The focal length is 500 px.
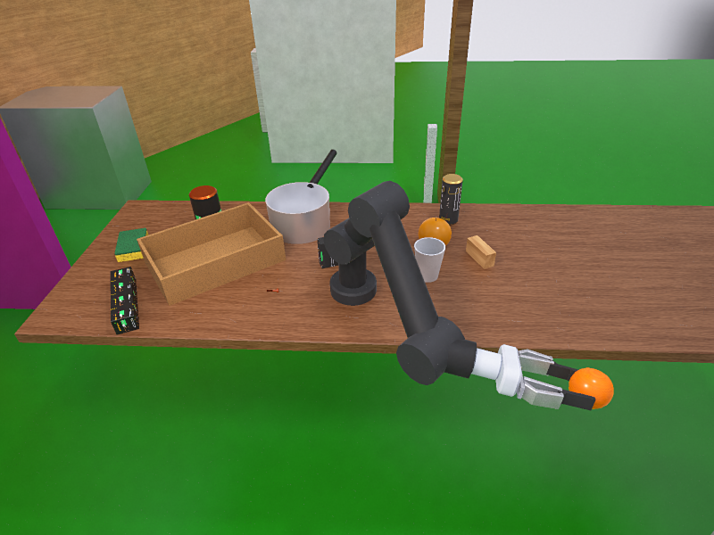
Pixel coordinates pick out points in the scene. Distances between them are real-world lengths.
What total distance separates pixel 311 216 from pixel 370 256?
0.184 m

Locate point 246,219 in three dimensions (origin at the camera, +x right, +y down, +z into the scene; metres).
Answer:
(-0.304, -0.132, 1.366)

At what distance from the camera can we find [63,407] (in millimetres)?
1823

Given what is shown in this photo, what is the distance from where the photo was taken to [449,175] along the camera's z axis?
1.321 meters

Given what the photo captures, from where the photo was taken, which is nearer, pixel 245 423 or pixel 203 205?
pixel 203 205

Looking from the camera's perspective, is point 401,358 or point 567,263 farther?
point 567,263

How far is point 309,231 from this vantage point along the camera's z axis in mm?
1301

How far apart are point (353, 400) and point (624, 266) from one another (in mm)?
1024

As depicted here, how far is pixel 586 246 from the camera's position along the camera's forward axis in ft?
4.189

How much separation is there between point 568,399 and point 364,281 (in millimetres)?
495

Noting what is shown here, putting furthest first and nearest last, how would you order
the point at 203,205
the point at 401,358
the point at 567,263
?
the point at 203,205 → the point at 567,263 → the point at 401,358

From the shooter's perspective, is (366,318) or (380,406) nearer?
(366,318)

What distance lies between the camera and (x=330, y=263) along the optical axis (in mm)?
1228

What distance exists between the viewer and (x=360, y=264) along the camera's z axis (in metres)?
1.078

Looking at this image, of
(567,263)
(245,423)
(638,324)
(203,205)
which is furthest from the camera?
(245,423)

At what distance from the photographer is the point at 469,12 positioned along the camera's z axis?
221.0 cm

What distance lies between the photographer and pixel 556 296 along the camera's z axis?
3.697 feet

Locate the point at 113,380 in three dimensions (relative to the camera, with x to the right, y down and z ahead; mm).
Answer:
(-941, 437, 1920)

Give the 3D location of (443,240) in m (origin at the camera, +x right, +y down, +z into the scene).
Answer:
(0.215, -0.068, 1.238)

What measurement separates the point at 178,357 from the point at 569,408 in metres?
1.507

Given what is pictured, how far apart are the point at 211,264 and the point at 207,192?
0.278m

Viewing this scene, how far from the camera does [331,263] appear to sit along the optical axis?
1229 millimetres

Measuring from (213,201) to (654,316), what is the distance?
43.10 inches
